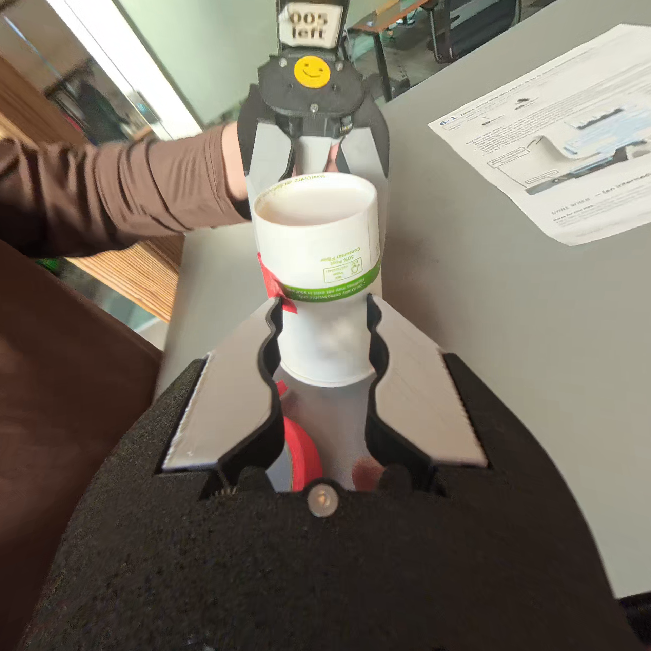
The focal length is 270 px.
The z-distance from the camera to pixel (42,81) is 3319 mm.
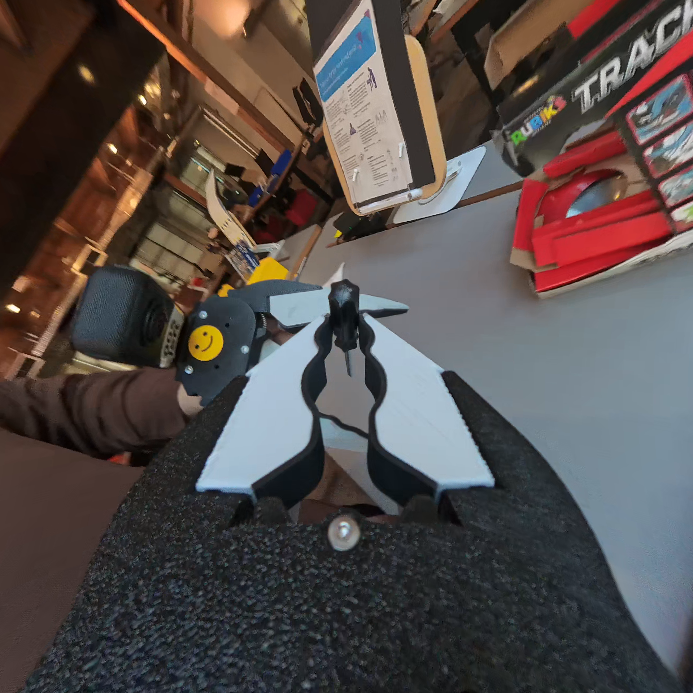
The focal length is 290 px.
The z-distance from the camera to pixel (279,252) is 1740 mm.
